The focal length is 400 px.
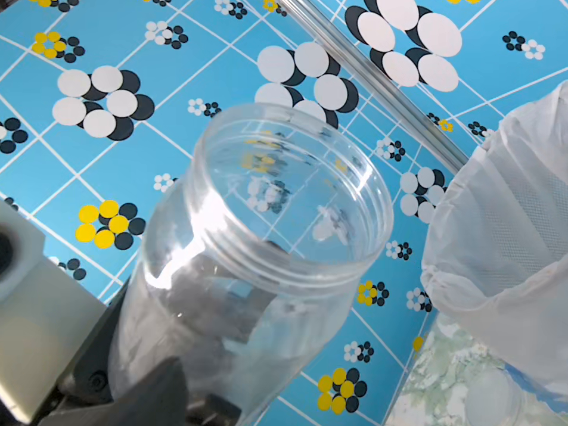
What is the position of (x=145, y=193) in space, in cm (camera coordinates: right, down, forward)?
(-23.3, -3.9, 77.4)

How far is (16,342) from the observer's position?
0.193 m

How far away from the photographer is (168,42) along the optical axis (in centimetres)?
79.9

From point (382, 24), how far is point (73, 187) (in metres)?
0.614

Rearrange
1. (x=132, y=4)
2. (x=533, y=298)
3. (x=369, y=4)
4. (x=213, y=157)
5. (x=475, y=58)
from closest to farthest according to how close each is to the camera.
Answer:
(x=213, y=157), (x=533, y=298), (x=475, y=58), (x=369, y=4), (x=132, y=4)

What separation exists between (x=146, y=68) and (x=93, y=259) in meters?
0.327

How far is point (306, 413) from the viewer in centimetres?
80.4

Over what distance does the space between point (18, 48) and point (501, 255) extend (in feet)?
2.690

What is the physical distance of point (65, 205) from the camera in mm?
752

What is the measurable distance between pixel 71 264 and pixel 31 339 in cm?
59.6

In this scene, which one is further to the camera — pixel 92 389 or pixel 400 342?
pixel 400 342

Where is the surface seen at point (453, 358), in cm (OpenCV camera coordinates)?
(28.9, 22.8, 66.3)

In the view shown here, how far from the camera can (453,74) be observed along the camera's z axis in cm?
70.5

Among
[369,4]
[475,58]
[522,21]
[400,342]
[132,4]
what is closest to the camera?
[522,21]

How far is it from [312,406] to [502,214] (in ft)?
1.791

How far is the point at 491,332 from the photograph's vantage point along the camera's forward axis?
270 millimetres

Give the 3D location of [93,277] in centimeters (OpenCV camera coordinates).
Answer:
(-29.7, 9.1, 75.2)

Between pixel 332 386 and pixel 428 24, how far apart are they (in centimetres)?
66.9

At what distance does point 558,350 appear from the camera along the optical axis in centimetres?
24.7

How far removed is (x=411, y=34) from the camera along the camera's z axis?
69.9cm

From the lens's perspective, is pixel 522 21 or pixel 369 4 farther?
pixel 369 4

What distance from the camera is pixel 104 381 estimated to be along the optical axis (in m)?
0.186

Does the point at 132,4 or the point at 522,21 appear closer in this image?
the point at 522,21
